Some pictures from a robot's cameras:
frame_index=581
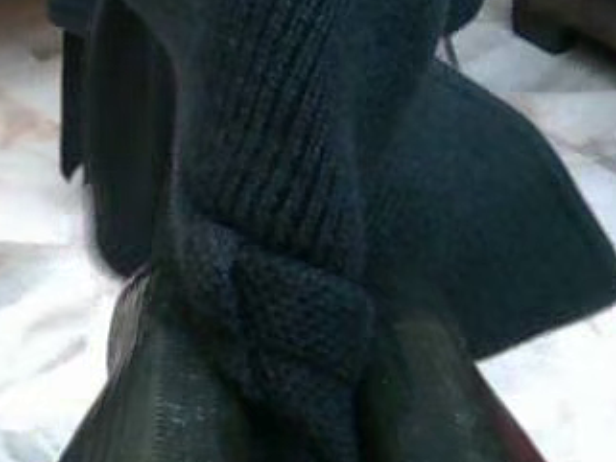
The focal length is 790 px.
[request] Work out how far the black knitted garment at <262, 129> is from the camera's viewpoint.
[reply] 64 mm.
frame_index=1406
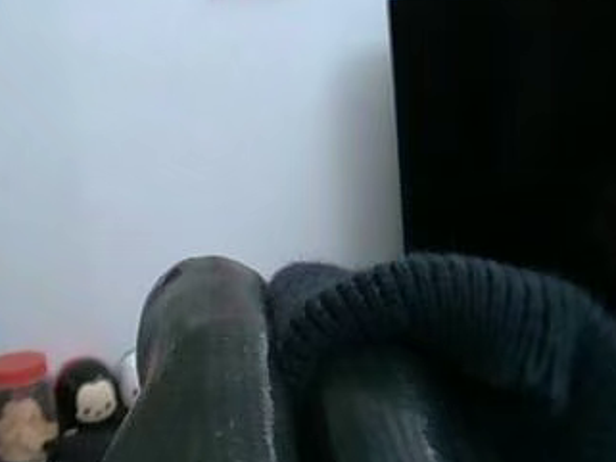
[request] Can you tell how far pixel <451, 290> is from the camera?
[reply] 67 mm.
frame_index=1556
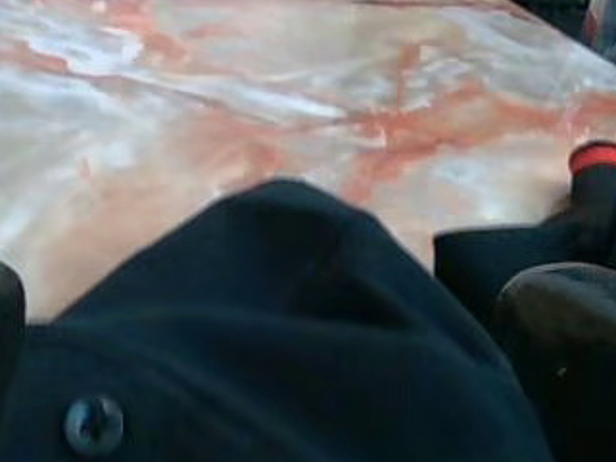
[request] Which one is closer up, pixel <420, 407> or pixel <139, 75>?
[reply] Pixel <420, 407>.
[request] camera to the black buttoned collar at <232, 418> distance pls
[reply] 131 mm.
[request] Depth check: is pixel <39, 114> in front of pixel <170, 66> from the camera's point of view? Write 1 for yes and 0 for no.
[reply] 1
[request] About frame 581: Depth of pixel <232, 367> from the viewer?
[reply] 60 mm.
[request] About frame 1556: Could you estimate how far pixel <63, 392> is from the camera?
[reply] 124 mm.
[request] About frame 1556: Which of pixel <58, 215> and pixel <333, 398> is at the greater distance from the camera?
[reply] Pixel <58, 215>.
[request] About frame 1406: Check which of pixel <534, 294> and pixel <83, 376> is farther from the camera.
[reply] Pixel <83, 376>.
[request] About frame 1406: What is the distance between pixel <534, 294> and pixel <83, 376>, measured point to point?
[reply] 1292 mm.
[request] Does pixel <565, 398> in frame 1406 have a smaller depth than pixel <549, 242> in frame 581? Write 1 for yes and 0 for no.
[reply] 1
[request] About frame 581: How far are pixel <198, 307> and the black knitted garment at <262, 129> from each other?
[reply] 16 mm.
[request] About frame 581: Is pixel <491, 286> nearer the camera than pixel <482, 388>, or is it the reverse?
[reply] Pixel <482, 388>.
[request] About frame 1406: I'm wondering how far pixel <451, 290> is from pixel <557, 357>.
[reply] 10 mm.
